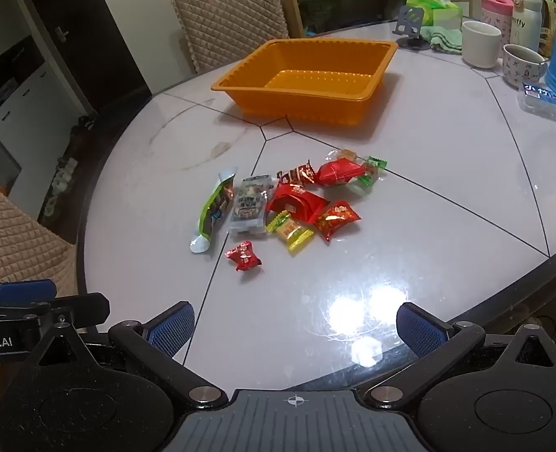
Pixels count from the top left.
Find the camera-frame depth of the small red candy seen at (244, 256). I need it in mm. 320 millimetres
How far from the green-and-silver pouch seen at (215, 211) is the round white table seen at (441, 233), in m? 0.260 metres
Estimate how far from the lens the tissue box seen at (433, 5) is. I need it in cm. 54.0 centimetres
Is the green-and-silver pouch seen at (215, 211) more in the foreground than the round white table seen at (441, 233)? No
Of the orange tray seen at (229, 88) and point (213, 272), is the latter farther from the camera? No
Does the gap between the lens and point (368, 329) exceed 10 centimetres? Yes
